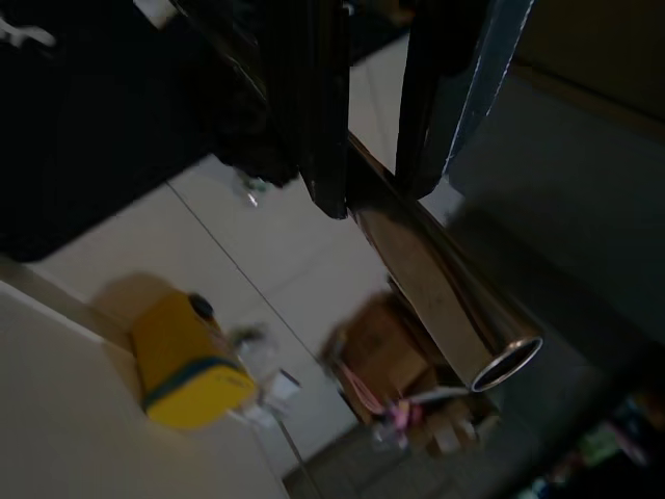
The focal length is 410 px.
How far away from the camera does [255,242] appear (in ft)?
3.434

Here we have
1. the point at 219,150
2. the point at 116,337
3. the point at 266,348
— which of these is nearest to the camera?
the point at 219,150

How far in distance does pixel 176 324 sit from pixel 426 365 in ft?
2.641

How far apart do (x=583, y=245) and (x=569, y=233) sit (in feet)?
0.126

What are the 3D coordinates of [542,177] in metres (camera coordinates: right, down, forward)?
(0.457, -0.174, 0.885)

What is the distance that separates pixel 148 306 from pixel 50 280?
21.7 cm

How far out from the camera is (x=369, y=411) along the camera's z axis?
1390 mm

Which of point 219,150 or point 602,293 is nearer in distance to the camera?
point 219,150

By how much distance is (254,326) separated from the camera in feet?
4.108

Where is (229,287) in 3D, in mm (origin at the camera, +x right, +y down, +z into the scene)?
(-271, 78, 1098)

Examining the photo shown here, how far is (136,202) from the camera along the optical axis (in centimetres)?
83.5

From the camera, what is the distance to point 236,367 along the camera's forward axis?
91.9cm

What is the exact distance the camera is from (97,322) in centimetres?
90.3

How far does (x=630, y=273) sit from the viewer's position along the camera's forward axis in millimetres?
853

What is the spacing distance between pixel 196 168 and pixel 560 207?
30.81 inches

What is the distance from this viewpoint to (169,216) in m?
0.885

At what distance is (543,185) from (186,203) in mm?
776

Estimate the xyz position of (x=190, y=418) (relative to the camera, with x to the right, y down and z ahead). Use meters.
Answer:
(-0.318, 0.363, 0.932)

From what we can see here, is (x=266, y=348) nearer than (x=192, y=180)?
No

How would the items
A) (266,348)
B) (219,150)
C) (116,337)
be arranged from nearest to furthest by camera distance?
(219,150), (116,337), (266,348)

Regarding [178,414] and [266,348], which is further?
[266,348]

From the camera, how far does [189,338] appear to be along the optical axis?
91.9cm

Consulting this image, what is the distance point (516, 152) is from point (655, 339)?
50.8 centimetres
